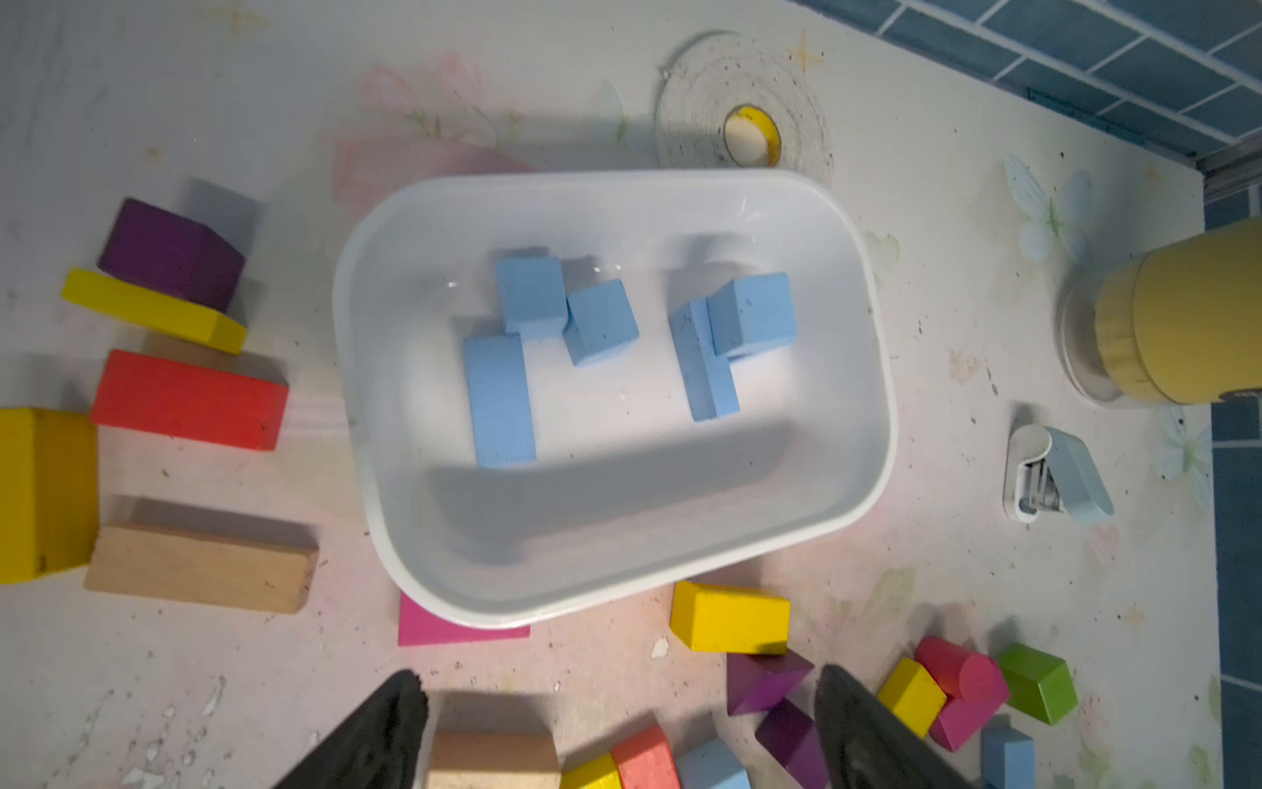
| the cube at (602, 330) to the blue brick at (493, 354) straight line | 0.055 m |
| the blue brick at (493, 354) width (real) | 0.028 m |
